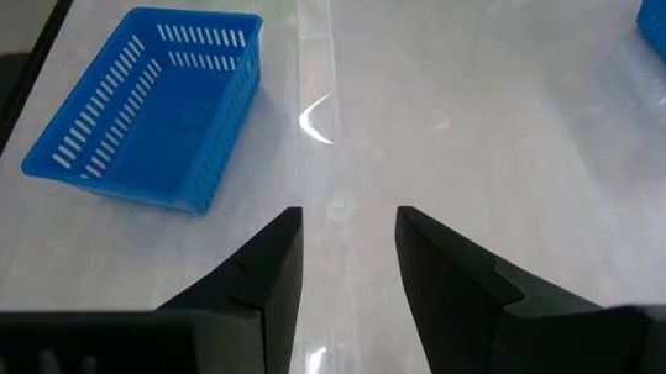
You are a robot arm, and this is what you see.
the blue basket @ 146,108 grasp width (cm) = 11.5
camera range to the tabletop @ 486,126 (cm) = 28.8
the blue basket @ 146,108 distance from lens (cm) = 32.8
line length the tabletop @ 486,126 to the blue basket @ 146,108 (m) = 0.265
